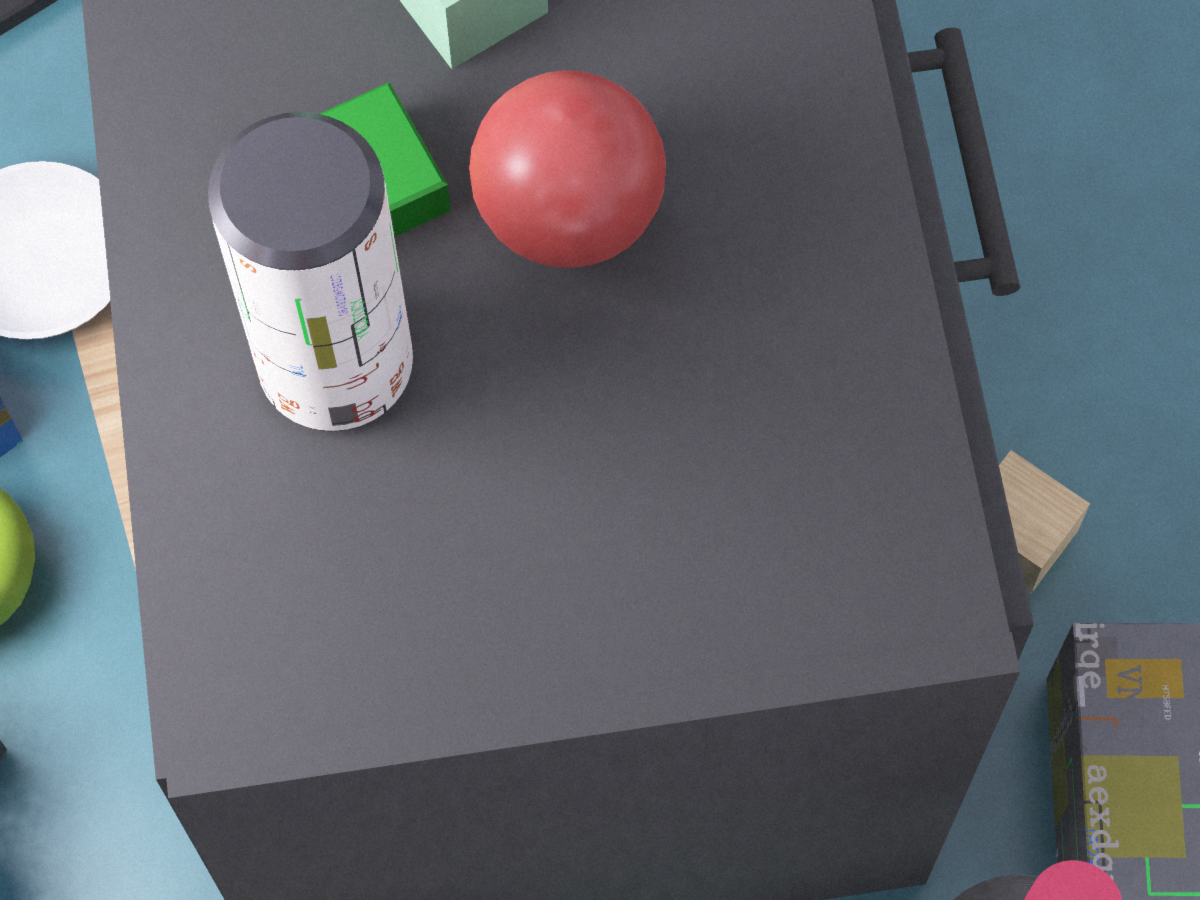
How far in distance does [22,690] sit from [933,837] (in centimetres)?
40.6

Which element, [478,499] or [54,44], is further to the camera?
[54,44]

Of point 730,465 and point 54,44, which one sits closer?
point 730,465

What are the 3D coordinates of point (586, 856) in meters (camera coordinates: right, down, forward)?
(-0.005, 0.154, 1.058)

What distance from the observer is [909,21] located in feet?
4.442

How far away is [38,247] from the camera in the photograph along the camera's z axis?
1305 mm

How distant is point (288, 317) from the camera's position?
86.1 cm

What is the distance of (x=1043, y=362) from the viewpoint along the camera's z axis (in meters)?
1.286

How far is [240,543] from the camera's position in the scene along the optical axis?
0.935 meters

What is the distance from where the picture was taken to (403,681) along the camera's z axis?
3.006 feet

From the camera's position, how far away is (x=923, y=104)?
1.337 meters

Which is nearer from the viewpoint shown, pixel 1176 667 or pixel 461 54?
pixel 461 54

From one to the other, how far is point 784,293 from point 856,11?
0.116m

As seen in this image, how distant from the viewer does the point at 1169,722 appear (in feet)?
3.739

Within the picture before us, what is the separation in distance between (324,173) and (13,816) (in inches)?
18.69

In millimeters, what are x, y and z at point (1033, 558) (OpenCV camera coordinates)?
(188, 47, 1213)

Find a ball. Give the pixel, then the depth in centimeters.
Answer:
[567,169], 91.6 centimeters

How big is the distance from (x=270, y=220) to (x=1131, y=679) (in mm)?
476
